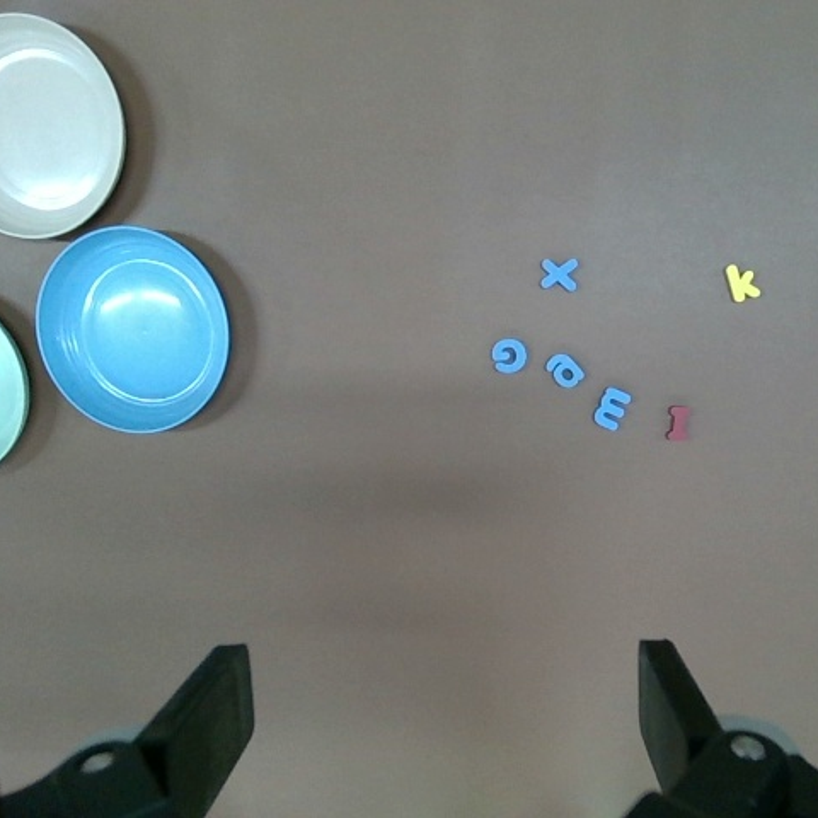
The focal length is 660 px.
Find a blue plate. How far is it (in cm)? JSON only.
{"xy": [132, 319], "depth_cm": 64.6}
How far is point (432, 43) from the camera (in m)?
0.578
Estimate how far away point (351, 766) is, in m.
0.707
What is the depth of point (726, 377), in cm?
59.6
